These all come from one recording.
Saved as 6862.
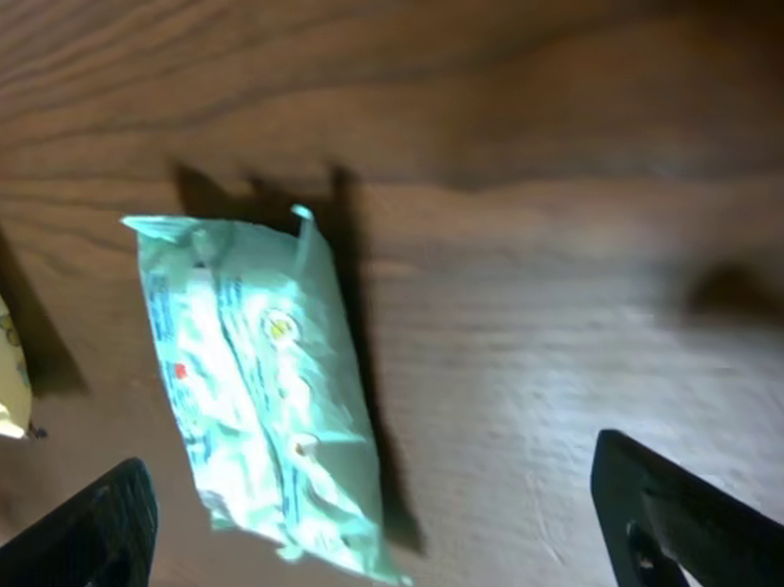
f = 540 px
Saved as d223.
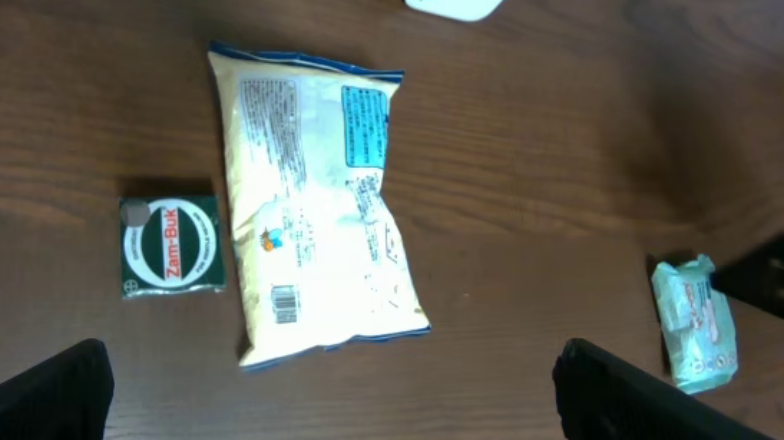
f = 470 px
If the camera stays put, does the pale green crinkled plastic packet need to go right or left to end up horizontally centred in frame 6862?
Right.
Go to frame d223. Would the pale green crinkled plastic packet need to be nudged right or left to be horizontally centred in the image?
Left.
